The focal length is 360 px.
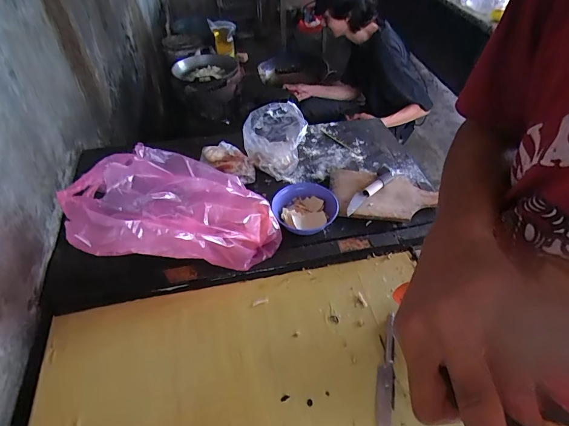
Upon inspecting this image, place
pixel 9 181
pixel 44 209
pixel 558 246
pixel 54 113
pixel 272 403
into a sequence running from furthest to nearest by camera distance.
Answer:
pixel 54 113 > pixel 44 209 > pixel 9 181 > pixel 272 403 > pixel 558 246

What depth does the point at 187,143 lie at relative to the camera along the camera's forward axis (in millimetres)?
1095

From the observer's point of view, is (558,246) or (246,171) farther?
(246,171)

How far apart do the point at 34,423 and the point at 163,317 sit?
0.24 meters

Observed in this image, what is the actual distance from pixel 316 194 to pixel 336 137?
11.56 inches

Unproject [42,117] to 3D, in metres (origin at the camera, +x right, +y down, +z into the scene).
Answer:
(-0.560, -0.221, 0.837)

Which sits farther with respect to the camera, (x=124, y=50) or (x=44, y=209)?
(x=124, y=50)

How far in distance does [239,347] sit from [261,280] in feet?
0.47

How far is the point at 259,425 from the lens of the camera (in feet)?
1.86

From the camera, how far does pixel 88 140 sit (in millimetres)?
1085

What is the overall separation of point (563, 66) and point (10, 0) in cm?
103.4

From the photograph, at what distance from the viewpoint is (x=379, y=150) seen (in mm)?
1037

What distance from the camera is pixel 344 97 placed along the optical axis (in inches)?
78.32

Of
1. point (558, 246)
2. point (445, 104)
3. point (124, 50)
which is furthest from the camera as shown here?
point (445, 104)

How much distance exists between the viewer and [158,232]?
1.862 feet

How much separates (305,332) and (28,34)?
2.976 ft

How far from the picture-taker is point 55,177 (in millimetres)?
847

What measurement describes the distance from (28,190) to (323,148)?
71.7 cm

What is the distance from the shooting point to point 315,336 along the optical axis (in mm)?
664

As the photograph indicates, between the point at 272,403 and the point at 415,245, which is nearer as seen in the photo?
the point at 272,403

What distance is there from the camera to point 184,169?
0.73 metres

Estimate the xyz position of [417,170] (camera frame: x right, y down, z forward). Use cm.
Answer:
(36.3, -11.6, 98.2)

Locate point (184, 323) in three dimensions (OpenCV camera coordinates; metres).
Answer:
(-0.187, 0.208, 0.681)
